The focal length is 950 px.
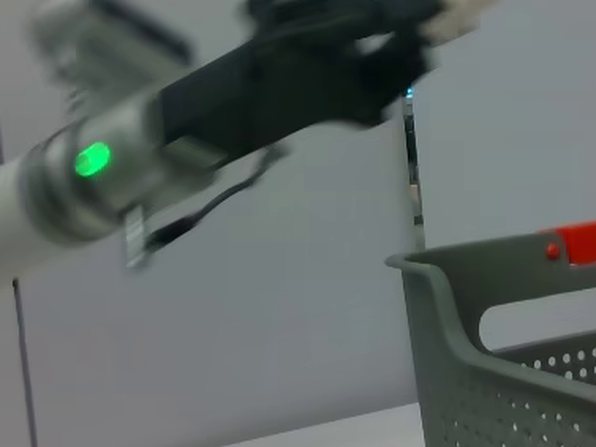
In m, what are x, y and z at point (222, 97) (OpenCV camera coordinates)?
(-0.039, -0.065, 0.484)

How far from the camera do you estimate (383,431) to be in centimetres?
85.0

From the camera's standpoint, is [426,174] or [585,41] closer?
[585,41]

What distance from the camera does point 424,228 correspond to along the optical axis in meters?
0.946

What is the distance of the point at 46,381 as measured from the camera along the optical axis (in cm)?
81.2

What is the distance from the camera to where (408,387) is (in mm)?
949

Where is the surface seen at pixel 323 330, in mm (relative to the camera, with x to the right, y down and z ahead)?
(24, 101, 911)

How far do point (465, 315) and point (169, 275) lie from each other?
376 mm

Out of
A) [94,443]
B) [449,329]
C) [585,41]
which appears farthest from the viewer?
[94,443]

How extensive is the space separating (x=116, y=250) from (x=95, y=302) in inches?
1.87

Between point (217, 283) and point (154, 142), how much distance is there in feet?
1.232

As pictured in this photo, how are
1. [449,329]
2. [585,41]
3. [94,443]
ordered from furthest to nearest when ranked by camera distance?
[94,443]
[585,41]
[449,329]

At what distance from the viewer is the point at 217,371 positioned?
871 mm

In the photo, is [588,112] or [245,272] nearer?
[588,112]

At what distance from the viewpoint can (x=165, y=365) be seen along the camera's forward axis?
85.2 cm

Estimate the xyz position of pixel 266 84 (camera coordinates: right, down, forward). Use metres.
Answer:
(-0.016, -0.070, 0.479)

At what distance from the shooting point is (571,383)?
365mm

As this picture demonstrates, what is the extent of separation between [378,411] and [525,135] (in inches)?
12.26

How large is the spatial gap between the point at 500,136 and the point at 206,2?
0.287m

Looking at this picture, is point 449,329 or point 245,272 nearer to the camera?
point 449,329

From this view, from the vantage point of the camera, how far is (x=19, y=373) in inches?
31.63

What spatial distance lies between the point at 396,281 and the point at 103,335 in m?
0.287

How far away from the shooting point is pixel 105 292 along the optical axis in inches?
32.65
